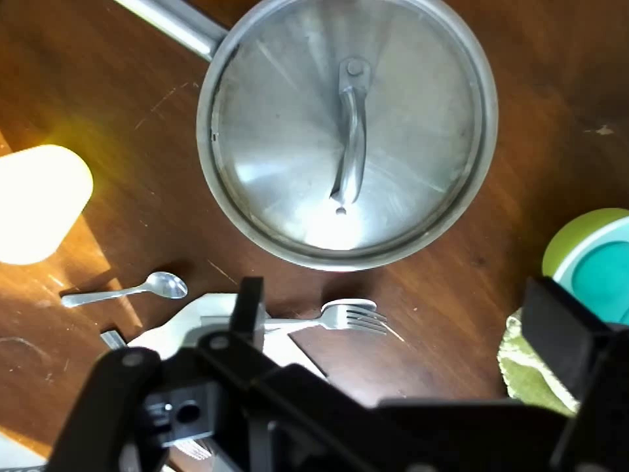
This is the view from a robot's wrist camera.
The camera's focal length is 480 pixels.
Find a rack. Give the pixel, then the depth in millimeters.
There isn't a rack in this view.
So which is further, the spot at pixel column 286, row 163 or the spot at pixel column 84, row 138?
The spot at pixel column 84, row 138
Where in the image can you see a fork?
column 344, row 318
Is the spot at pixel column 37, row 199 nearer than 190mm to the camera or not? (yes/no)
No
